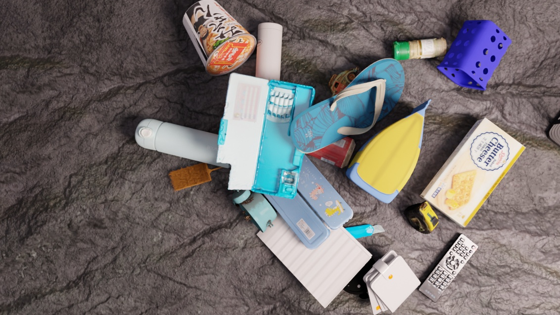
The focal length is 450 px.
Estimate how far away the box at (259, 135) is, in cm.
89.4
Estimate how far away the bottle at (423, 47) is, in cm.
96.1
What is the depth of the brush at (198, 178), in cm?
99.1
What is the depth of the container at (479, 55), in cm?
92.4
